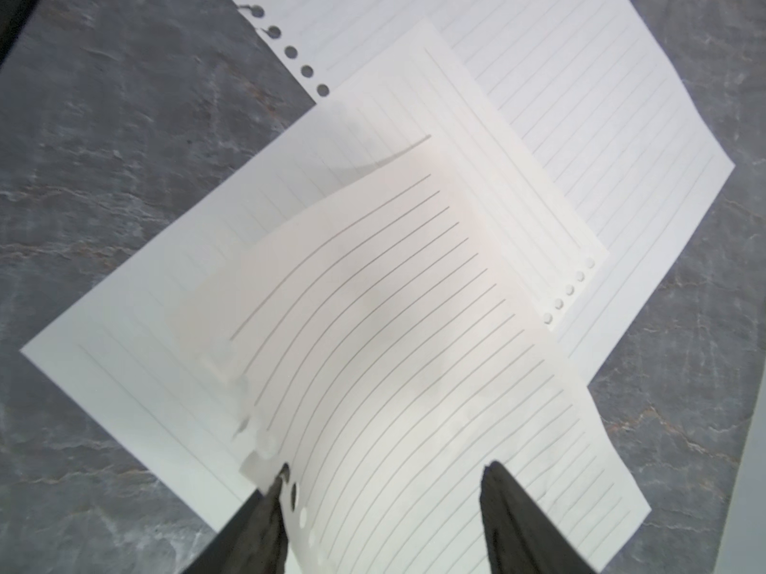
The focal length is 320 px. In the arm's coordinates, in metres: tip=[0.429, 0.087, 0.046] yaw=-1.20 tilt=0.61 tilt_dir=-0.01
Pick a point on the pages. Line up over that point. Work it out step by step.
Pages: at (407, 373)
Going straight down, the gripper lands at: (366, 428)
Offset right in the picture ≈ 0.018 m
Offset up in the picture ≈ 0.021 m
Picture right, in the arm's axes = (cos(yaw), sin(yaw)) = (cos(-1.20), sin(-1.20)) = (0.362, -0.932)
Picture up, in the arm's axes = (-sin(yaw), cos(yaw)) = (0.932, 0.362)
Move = offset right * picture right + offset up * picture up = 0.018 * (0.362, -0.932) + 0.021 * (0.932, 0.362) = (0.026, -0.009) m
Target = tip + move = (0.429, 0.087) + (0.026, -0.009) = (0.455, 0.078) m
Length of the move = sqrt(0.026^2 + (-0.009)^2) = 0.028 m
Lined up to begin with (within 0.02 m)? 0.028 >= 0.02, so no
